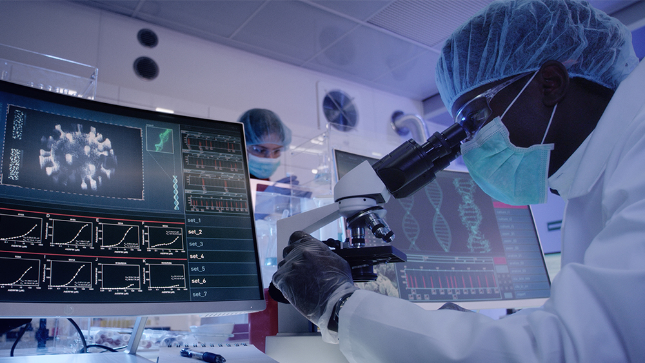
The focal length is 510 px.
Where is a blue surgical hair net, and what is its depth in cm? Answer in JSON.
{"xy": [264, 127], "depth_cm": 197.3}
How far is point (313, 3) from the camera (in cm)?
196.7
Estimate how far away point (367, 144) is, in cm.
112.0
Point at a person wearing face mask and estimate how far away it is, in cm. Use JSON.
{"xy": [264, 142], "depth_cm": 198.0}
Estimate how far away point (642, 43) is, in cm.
216.1
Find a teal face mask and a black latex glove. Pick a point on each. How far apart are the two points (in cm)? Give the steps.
Teal face mask: at (507, 164), depth ~ 74.2 cm
Black latex glove: at (313, 280), depth ~ 57.7 cm
Difference across the image ~ 31.3 cm
Depth difference = 74.2 - 57.7 = 16.5 cm
Straight-line distance = sqrt(difference across the image**2 + depth difference**2) = sqrt(31.3**2 + 16.5**2) = 35.4 cm
